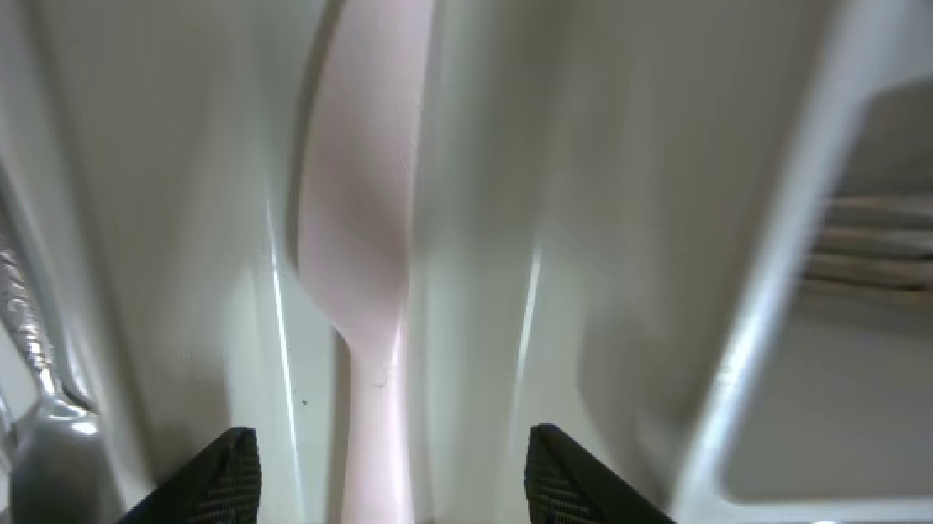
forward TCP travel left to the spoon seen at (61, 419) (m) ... 0.03
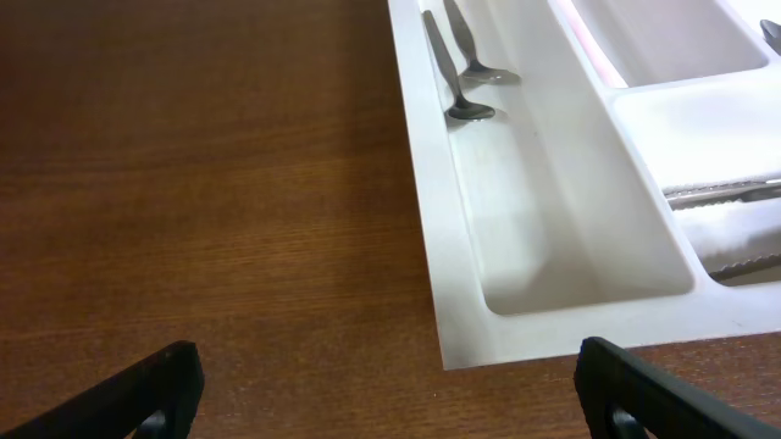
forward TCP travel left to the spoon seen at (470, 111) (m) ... 0.18
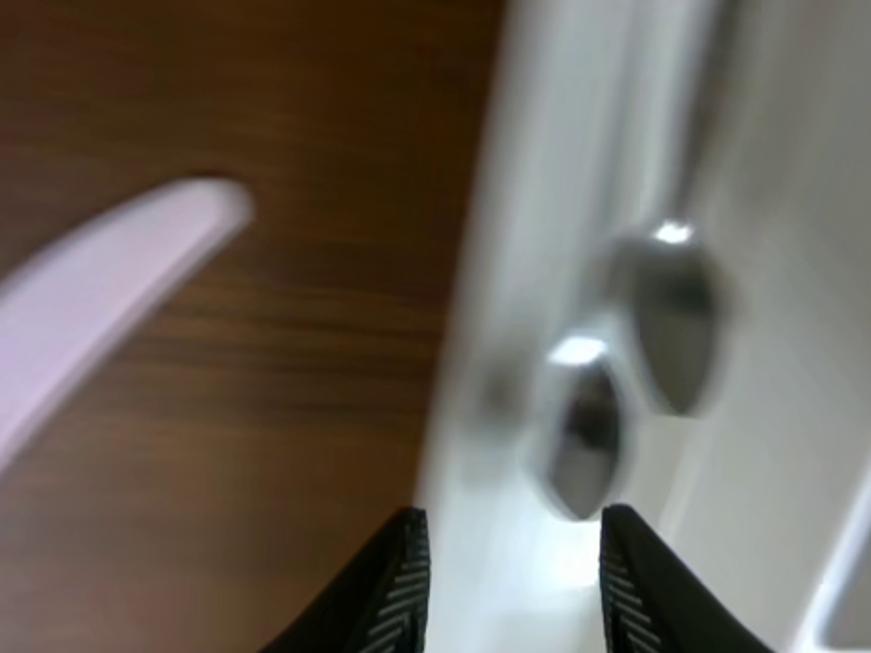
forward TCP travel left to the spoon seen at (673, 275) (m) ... 0.08
